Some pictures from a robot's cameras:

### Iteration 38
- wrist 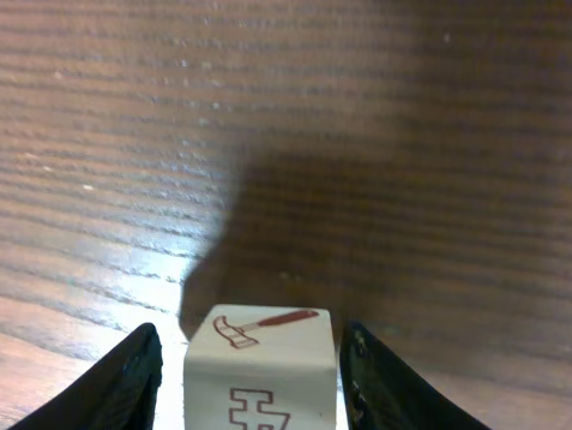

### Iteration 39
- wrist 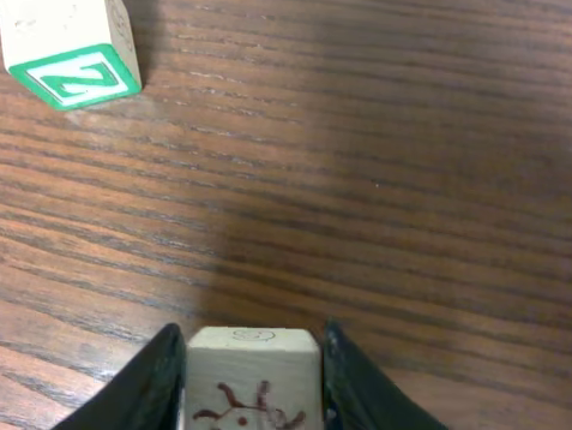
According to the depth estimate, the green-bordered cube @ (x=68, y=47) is 3.8 inches from the camera.
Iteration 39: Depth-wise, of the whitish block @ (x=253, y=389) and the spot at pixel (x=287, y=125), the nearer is the whitish block @ (x=253, y=389).
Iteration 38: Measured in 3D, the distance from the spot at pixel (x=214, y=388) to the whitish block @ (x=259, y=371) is 0.4 inches.
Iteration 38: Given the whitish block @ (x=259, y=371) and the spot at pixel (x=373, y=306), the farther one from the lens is the spot at pixel (x=373, y=306).
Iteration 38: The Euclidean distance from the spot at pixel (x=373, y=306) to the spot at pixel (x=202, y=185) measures 2.1 inches.
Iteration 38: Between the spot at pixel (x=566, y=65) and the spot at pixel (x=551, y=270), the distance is 1.9 inches.
